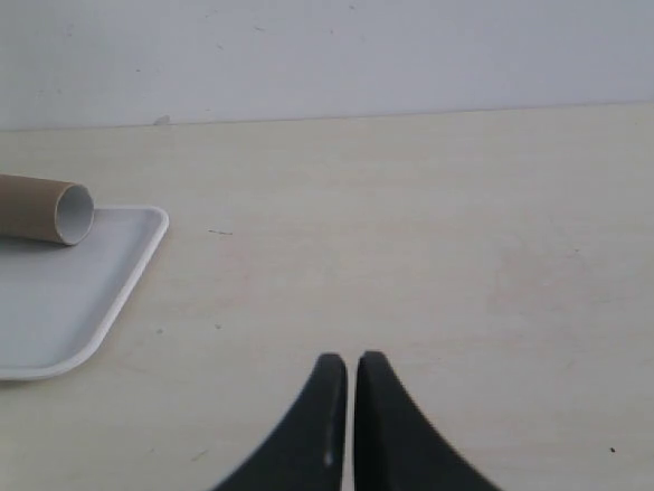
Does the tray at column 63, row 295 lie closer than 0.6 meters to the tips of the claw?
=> Yes
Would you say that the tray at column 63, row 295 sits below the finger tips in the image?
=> No
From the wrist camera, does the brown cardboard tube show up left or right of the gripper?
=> Left
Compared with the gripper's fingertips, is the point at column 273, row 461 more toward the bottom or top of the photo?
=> Bottom
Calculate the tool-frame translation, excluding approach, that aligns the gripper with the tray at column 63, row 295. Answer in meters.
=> Left 0.215 meters, down 0.107 meters
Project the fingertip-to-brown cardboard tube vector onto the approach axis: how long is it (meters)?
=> Approx. 0.325 meters
